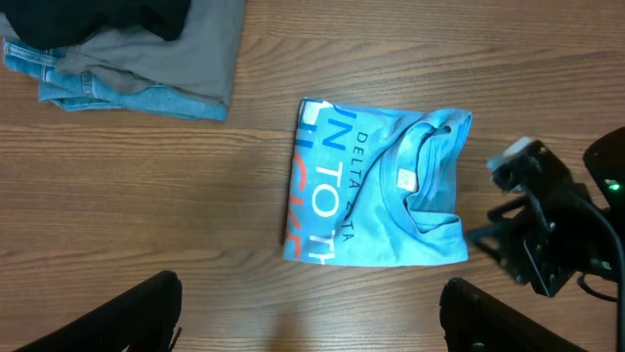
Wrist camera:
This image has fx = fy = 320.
Now determine: the point at (18, 45) or the point at (465, 151), which is farther from the camera?
point at (465, 151)

Now determine: the point at (162, 257) or the point at (155, 309), which is farther from the camera?
point at (162, 257)

What's the depth to the point at (195, 100), in cm? A rough figure will do.
39

How far back from the lens is the point at (269, 62), in cm? A rough figure will do.
42

Say the depth of the point at (303, 103). Use cm. A rough figure will do.
40

Find the distance between the point at (269, 62) and the point at (303, 103). Use cm. A rough figure will do.
8

I want to know how far the point at (465, 151) is from the point at (155, 309). Use cm. A rough figure will do.
44

